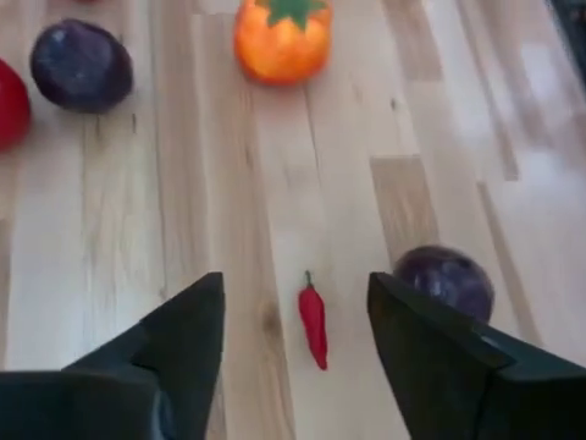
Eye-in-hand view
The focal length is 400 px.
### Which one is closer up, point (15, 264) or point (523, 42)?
point (15, 264)

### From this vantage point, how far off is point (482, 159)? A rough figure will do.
around 35 cm

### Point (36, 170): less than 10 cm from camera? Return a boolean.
false

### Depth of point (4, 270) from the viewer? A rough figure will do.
around 24 cm

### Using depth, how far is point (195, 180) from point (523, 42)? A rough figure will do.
around 35 cm

